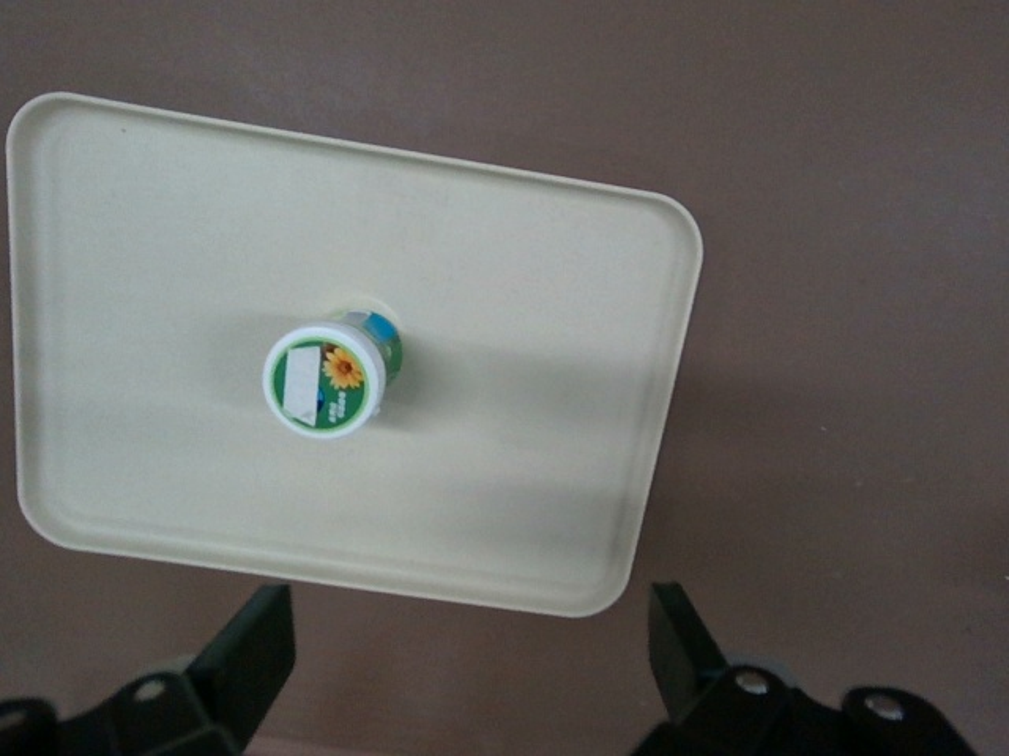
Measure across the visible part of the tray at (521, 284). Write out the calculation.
Actual size ≈ 38.3 cm
Opposite edges: (12, 311), (663, 422)
Size in the image = √((663 − 12)² + (422 − 311)²) = 660 px
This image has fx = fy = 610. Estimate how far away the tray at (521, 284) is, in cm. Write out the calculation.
Distance from the camera = focal length × actual size / size in the image = 610 × 38.3 / 660 = 35.4 cm
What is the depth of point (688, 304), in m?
0.35
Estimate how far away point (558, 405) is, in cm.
37.1
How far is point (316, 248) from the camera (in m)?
0.35
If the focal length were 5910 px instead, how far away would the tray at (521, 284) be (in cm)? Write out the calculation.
Distance from the camera = focal length × actual size / size in the image = 5910 × 38.3 / 660 = 343.0 cm
